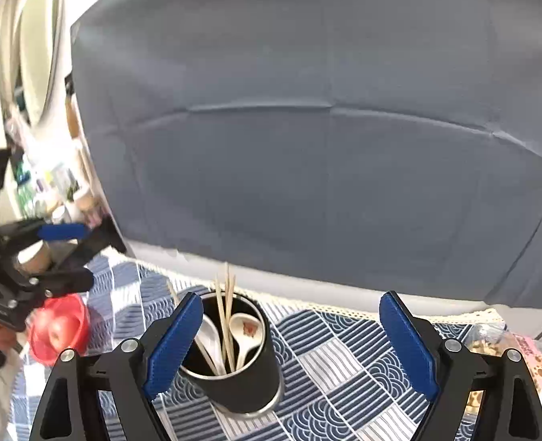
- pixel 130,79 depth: 33.4 centimetres
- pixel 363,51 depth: 21.4 centimetres
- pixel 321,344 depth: 34.7 centimetres
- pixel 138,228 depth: 56.8 centimetres
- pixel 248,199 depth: 38.9 centimetres
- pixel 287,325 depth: 38.1 centimetres
